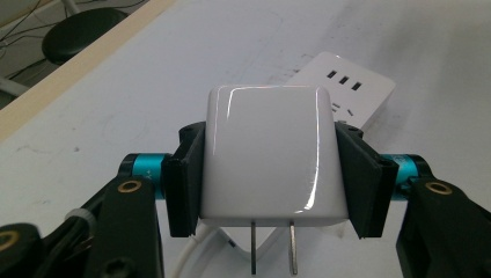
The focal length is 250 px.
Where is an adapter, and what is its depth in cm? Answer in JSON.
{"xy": [273, 177], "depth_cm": 7.5}
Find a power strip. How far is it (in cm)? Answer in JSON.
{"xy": [360, 89], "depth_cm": 24.5}
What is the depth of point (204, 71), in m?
0.325
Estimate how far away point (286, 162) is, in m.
0.076
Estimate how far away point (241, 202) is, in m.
0.073
